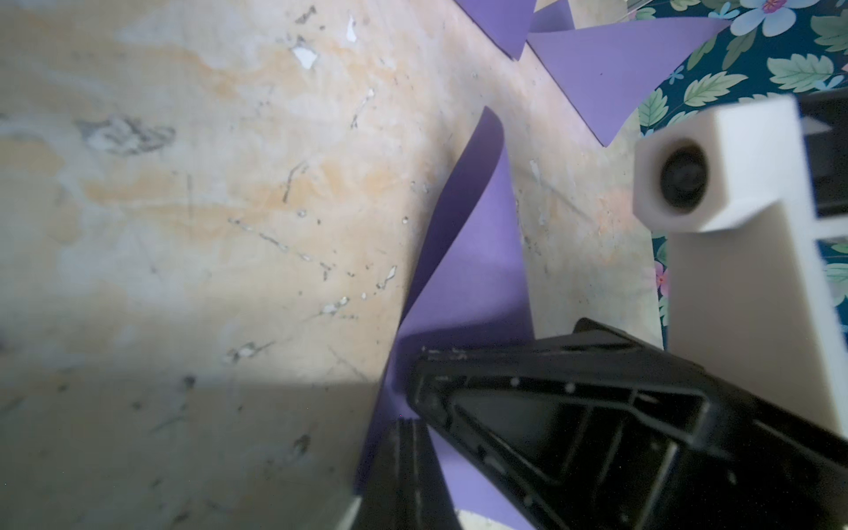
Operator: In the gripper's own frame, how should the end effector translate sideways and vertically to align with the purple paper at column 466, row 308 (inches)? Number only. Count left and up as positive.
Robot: -0.8, 0.9
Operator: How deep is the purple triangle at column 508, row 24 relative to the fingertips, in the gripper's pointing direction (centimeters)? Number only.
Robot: 15.3
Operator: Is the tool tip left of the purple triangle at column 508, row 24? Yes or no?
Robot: Yes
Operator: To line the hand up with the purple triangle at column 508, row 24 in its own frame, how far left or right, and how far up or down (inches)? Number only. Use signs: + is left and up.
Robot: -2.2, 5.0
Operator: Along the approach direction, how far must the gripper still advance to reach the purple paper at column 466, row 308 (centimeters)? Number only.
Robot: 3.2
